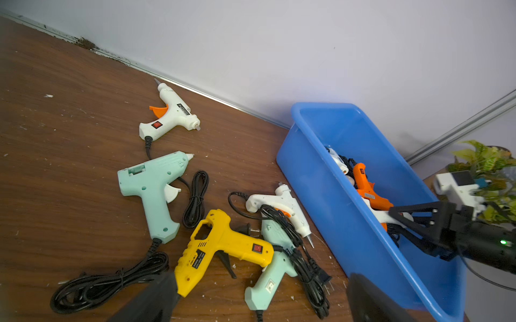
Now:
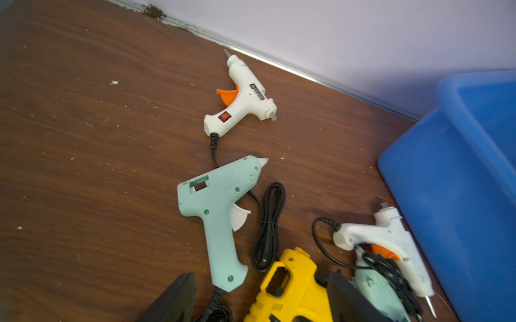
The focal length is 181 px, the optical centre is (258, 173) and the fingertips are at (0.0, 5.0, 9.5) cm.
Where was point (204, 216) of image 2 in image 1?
[141, 191]
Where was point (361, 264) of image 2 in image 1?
[262, 216]
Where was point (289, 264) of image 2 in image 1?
[210, 217]
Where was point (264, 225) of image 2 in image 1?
[192, 198]
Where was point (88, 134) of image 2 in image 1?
[23, 136]
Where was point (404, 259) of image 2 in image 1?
[292, 215]
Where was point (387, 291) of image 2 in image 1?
[280, 232]
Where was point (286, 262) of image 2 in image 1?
[208, 217]
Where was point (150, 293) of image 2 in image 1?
[93, 255]
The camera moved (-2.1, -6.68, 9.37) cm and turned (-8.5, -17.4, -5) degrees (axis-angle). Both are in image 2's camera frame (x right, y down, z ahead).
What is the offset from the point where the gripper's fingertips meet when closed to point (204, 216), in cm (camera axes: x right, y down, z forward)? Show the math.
Match in image 1: (141, 191)
Lens distortion: small
With the camera's turn undone = (141, 191) rotated by (8.5, 17.4, 5) degrees = (208, 157)
Disparity in y = 157 − 216 = -59 px
Pixels from centre = 157 − 173 = -16 px
Depth = (focal length × move down − pixels from centre × move ahead) ÷ disparity = (181 × (-6.68) − (-16) × 9.37) ÷ (-59) = (-1209.08 − (-149.92)) ÷ (-59) = -1059.16 ÷ (-59) = 18.0 cm
Right of the camera ≈ -5.4 cm
Down from the camera ≈ 4.0 cm
Offset = (right, down, depth) − fingertips = (-5.4, 4.0, 18.0) − (0.0, 5.0, 9.5) = (-5.4, -1.0, 8.5) cm
Between the fingers? no
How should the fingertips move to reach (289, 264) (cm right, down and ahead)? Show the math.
Match in image 1: (210, 217)
Lens distortion: small
With the camera's turn undone = (210, 217) rotated by (8.5, 17.4, 5) degrees = (264, 186)
Disparity in y = 186 − 264 = -78 px
Pixels from centre = 186 − 173 = 13 px
Depth = (focal length × move down − pixels from centre × move ahead) ÷ disparity = (181 × (-6.68) − 13 × 9.37) ÷ (-78) = (-1209.08 − 121.81) ÷ (-78) = -1330.89 ÷ (-78) = 17.1 cm
Right of the camera ≈ 2.9 cm
Down from the camera ≈ 8.0 cm
Offset = (right, down, depth) − fingertips = (2.9, 8.0, 17.1) − (0.0, 5.0, 9.5) = (2.9, 3.0, 7.6) cm
Between the fingers? no
